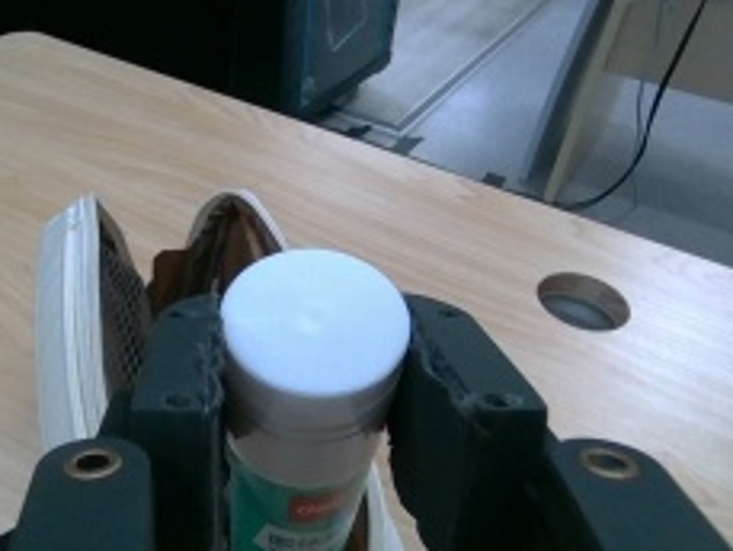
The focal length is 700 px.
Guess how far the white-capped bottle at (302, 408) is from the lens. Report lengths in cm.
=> 8.7 centimetres, roughly.
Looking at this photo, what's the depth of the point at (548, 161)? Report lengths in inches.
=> The camera is 68.7 inches from the point at (548, 161).
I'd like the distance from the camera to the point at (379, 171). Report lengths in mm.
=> Estimated at 494 millimetres.
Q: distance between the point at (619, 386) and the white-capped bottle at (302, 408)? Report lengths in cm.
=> About 30.7 centimetres, straight-line.
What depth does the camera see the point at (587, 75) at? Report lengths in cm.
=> Approximately 161.2 centimetres.
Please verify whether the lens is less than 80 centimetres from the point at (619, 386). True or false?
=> True.
